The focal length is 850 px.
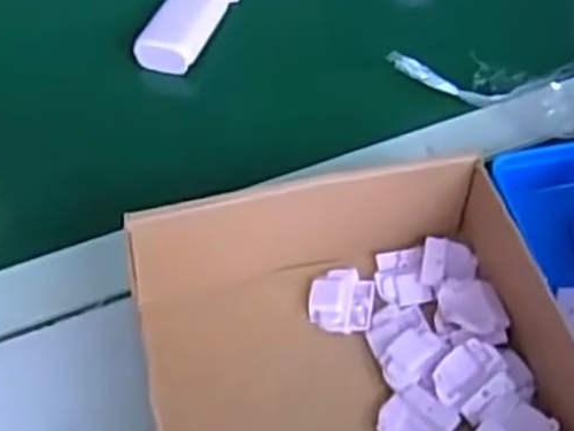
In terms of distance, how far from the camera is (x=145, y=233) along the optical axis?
43.5 cm

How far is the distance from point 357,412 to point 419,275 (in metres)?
0.085

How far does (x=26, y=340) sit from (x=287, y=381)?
0.133 m

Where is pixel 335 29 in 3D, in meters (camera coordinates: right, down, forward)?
(0.053, -0.197, 0.889)

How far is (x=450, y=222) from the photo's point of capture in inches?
19.66

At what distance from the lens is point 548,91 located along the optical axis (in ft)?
1.843

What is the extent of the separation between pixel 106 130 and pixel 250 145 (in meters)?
0.148

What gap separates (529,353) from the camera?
0.447 metres

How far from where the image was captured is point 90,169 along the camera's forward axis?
910 mm

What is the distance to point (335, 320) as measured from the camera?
1.549ft

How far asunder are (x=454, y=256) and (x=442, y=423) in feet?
0.333

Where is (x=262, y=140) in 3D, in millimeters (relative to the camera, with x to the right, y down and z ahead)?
(-24, -81, 921)

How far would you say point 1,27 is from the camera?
0.861m

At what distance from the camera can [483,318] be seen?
460mm

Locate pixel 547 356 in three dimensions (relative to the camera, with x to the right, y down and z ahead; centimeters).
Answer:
(13.2, 7.1, 42.7)

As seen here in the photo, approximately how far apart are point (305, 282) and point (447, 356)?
0.288 ft

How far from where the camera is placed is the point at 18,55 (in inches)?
34.38
